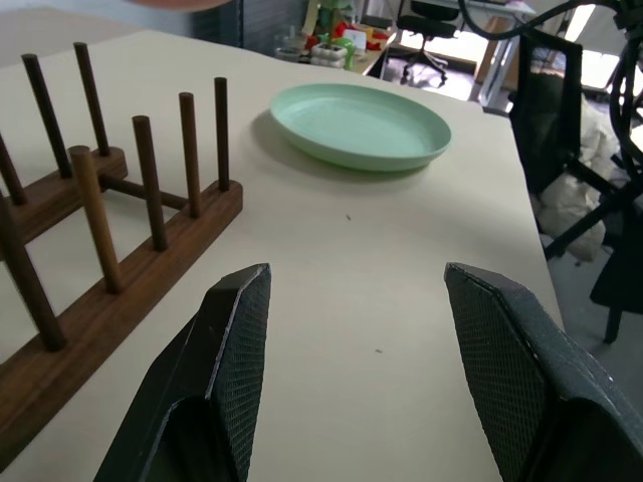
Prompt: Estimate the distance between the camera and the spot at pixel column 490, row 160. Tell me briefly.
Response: Approximately 44.1 cm.

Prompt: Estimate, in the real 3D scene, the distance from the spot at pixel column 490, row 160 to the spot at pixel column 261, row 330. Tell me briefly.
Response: Roughly 41.8 cm in a straight line.

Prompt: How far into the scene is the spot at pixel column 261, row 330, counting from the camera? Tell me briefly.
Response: Around 9.3 cm.

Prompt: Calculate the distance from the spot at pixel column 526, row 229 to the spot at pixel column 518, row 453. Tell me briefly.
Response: Best guess: 31.1 cm.

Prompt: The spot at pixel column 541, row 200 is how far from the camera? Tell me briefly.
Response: It's roughly 94.7 cm from the lens.

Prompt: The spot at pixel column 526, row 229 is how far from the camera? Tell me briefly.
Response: 33.9 cm, roughly.

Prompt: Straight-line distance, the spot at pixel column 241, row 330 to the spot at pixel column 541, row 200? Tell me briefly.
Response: The distance is about 103.4 cm.

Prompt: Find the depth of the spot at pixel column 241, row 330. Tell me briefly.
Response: Its depth is about 7.6 cm.

